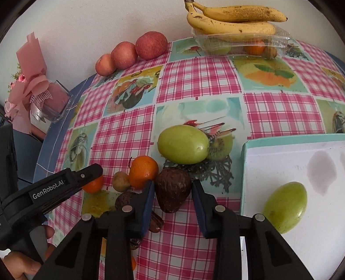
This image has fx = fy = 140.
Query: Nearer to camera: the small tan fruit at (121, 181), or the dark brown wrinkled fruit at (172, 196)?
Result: the dark brown wrinkled fruit
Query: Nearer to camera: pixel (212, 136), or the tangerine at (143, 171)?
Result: the tangerine at (143, 171)
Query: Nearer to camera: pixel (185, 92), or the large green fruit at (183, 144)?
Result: the large green fruit at (183, 144)
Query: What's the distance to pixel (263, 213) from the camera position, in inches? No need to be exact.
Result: ~3 inches
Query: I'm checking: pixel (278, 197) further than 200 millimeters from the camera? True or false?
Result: false
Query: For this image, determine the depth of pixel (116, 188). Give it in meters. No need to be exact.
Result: ~0.14 meters
